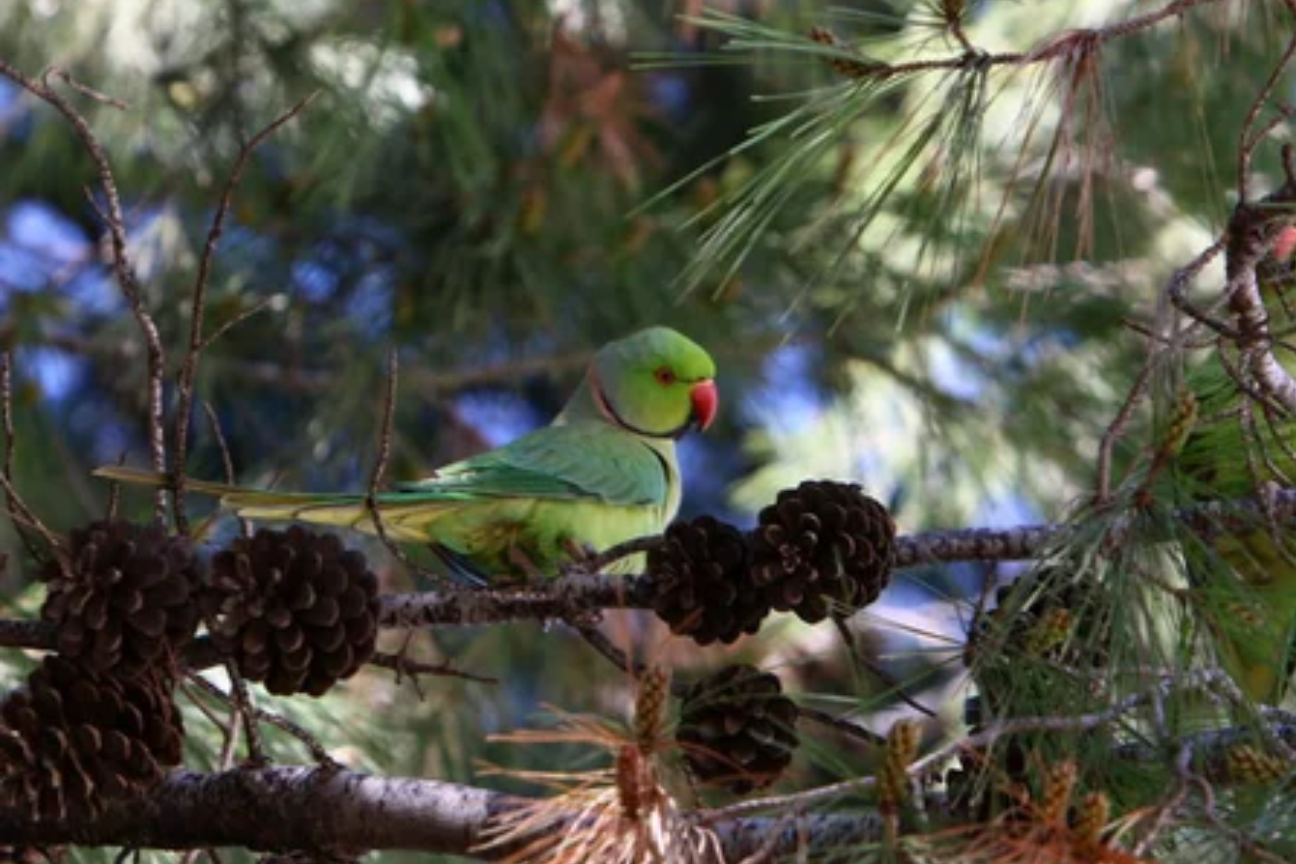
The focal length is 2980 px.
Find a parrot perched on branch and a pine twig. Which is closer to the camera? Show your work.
Parrot perched on branch: pixel (1256, 459), depth ≈ 121.6 cm
Pine twig: pixel (198, 317), depth ≈ 107.5 cm
Comparison: 107.5 < 121.6
Closer to the camera: pine twig
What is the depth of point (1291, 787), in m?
0.99
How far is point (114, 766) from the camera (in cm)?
108.8
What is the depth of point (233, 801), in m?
1.14
